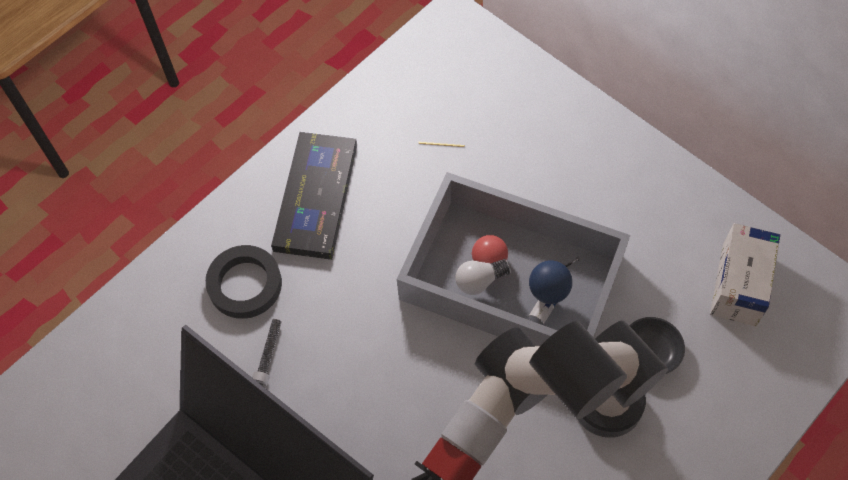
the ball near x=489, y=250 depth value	1.62 m
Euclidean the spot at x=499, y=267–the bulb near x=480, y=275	0.04 m
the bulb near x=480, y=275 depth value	1.58 m
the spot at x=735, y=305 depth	1.57 m
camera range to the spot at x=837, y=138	1.64 m
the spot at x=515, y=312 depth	1.63 m
